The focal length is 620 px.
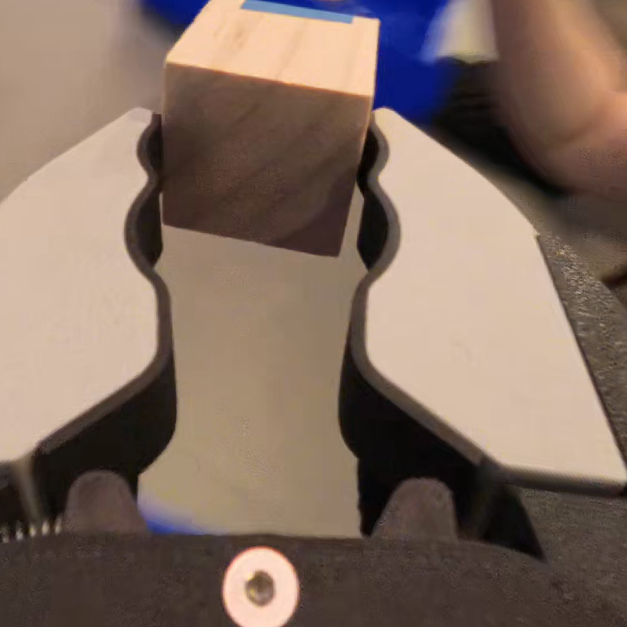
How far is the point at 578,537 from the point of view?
2.62 inches

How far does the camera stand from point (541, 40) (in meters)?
0.500

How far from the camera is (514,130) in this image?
59.1 cm

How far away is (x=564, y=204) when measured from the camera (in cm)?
63.0

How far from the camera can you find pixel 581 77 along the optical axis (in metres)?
0.526
